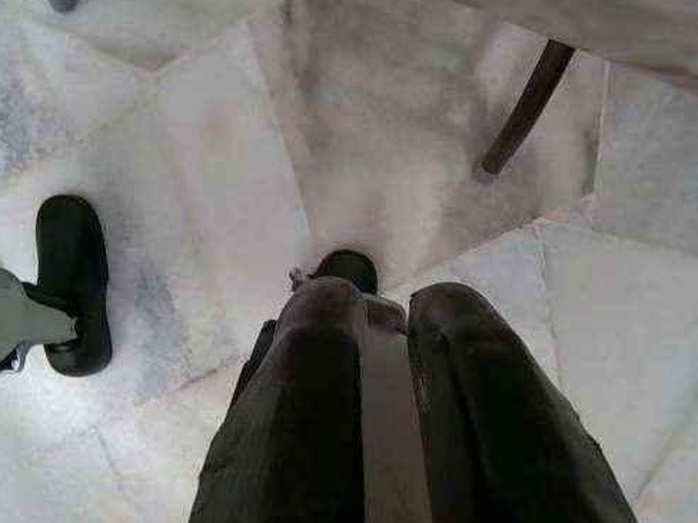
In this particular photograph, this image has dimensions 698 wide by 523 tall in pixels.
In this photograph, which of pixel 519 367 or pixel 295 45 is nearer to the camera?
pixel 519 367

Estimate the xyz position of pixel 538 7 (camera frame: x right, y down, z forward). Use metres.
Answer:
(0.098, -0.132, 0.298)

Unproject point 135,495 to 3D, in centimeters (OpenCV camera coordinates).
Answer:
(-25.2, 27.5, 66.1)

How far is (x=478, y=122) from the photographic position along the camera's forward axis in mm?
600

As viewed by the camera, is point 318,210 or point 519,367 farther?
point 318,210

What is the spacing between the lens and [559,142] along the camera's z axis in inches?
23.62

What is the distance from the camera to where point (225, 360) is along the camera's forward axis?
2.096 ft

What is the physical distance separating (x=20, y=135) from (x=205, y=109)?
0.208 metres

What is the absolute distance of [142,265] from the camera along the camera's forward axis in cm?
63.1

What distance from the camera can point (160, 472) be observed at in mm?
656

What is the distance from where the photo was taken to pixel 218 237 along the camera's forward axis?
0.624 metres

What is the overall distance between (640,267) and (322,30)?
420mm

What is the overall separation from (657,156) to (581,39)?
34.8 cm

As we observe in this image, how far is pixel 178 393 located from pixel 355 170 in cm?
32.1

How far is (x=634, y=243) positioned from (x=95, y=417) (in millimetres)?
632

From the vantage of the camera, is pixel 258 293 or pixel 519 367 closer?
pixel 519 367

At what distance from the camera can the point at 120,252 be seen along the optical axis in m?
0.631

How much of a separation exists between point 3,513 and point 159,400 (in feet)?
0.795

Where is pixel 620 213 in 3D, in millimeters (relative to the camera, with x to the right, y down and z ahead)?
(287, -51, 608)

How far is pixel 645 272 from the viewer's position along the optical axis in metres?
0.614

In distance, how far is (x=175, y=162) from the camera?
2.019 feet
